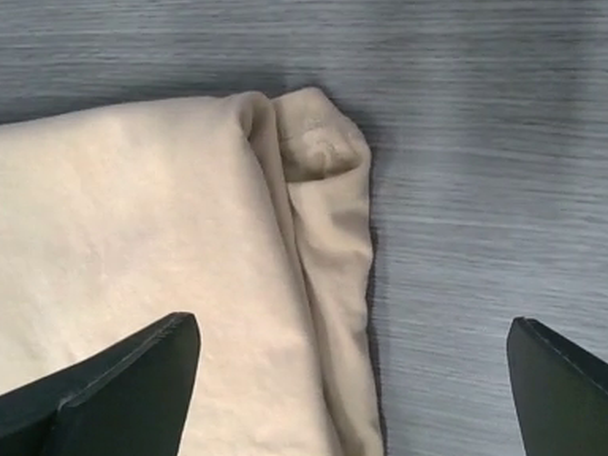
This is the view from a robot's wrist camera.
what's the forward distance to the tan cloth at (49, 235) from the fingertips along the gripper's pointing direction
89mm
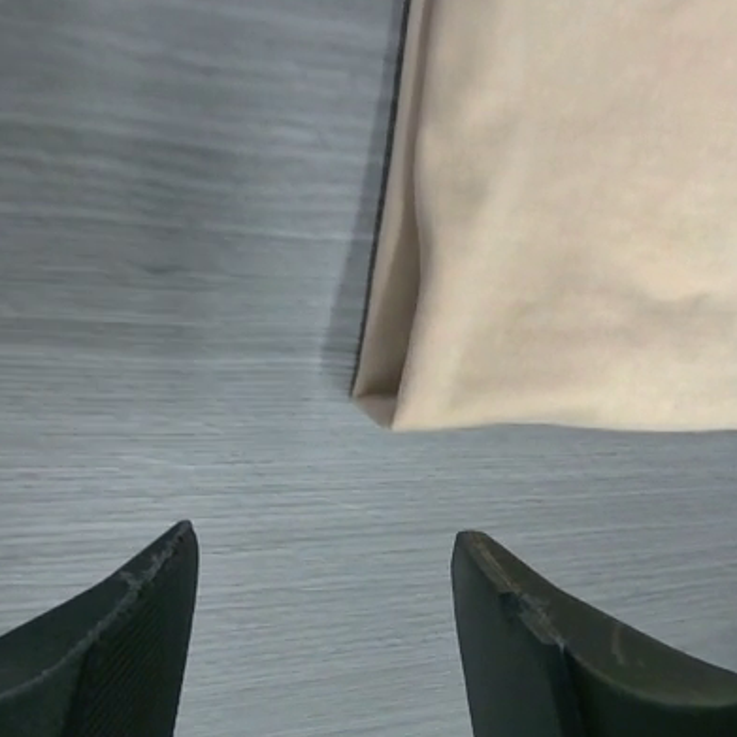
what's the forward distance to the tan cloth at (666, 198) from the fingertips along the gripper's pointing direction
120mm
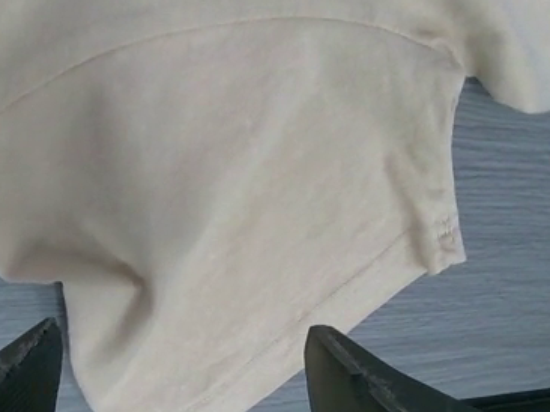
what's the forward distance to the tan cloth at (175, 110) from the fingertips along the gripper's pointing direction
89mm
